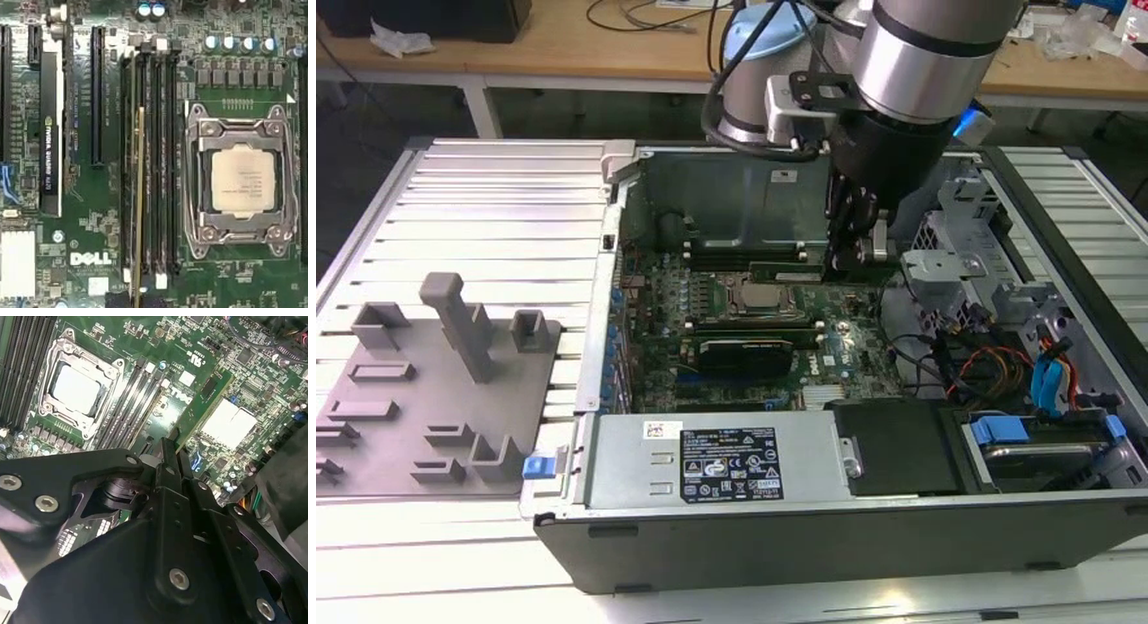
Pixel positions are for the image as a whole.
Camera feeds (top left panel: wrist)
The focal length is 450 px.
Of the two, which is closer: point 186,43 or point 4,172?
point 4,172

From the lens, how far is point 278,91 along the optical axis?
0.318 m

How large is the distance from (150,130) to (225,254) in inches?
3.85

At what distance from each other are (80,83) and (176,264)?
13.4 centimetres

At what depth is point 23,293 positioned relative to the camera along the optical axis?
10.83 inches

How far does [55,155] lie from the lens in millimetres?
219

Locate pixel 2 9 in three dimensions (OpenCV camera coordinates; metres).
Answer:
(-0.099, -0.095, 0.282)

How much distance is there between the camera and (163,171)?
0.300m

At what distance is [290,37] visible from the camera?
0.319 meters

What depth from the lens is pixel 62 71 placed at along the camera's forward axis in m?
0.221

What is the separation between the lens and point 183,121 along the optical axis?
0.999ft

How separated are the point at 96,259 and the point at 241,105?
5.62 inches

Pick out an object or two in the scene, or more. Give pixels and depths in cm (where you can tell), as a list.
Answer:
- ram [140,204]
- white-lettered motherboard [243,305]: 31.1 cm

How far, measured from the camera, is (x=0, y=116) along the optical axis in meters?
0.277

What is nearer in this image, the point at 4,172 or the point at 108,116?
the point at 4,172

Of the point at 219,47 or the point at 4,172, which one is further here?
the point at 219,47

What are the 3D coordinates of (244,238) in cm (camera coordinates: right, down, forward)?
(6.0, 5.6, 30.7)

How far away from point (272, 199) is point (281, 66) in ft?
0.302
